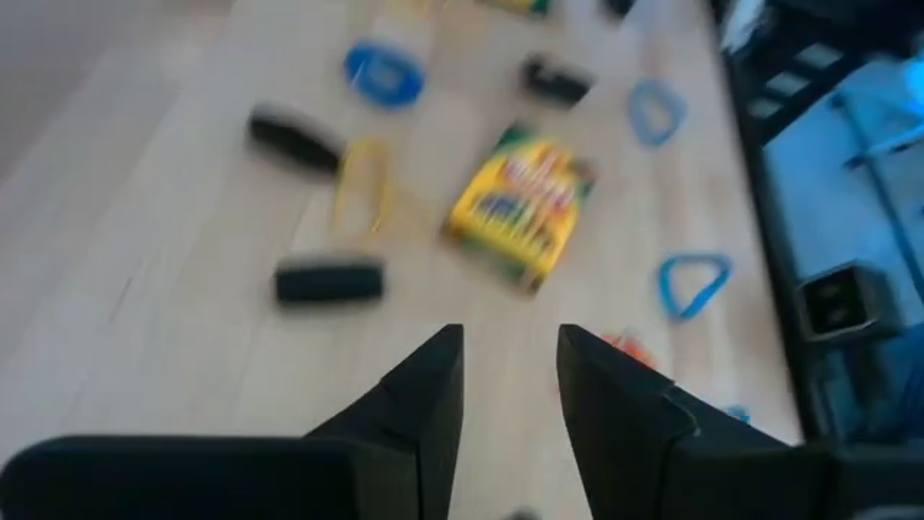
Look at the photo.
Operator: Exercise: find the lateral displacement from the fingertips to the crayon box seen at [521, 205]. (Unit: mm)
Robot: 25 mm right
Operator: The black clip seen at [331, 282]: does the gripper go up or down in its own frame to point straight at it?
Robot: Down
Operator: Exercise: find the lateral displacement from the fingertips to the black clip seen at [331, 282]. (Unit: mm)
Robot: 78 mm left
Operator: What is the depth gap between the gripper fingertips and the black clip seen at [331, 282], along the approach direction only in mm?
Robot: About 120 mm
